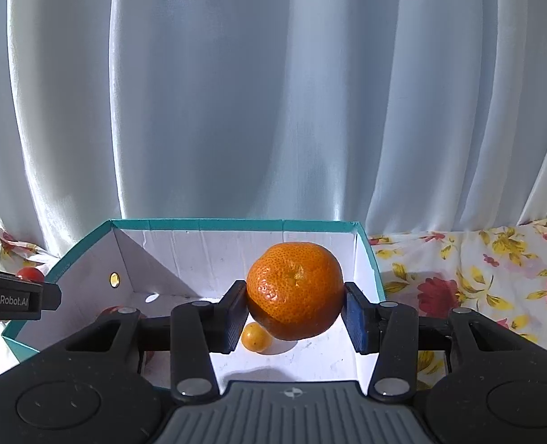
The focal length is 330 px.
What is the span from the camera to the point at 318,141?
411 millimetres

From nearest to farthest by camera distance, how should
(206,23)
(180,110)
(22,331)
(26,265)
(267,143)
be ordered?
1. (22,331)
2. (206,23)
3. (180,110)
4. (267,143)
5. (26,265)

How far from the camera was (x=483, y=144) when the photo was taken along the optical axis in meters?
0.409

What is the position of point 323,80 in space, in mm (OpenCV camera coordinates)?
(58, -168, 369)

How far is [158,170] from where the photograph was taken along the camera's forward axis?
1.326 ft

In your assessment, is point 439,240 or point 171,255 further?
point 439,240

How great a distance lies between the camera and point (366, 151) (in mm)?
420

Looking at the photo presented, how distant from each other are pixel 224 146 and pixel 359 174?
0.181 metres

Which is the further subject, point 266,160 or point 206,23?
point 266,160

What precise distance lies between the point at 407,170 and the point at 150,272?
0.363 m

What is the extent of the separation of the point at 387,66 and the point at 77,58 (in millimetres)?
389

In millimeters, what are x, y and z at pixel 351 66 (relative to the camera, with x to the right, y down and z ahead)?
(90, -184, 358)

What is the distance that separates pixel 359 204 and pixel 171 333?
412 mm

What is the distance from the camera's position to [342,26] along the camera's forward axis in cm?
33.2

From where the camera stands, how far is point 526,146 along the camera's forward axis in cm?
42.3

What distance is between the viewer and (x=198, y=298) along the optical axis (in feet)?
1.301

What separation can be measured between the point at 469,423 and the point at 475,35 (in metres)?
0.454

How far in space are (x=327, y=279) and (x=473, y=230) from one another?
486mm

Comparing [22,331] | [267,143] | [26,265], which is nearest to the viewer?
[22,331]

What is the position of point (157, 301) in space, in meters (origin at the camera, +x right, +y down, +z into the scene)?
(-0.144, 0.099, 0.393)

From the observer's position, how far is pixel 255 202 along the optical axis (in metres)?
0.455

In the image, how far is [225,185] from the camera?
0.437 metres

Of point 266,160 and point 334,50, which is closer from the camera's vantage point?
point 334,50
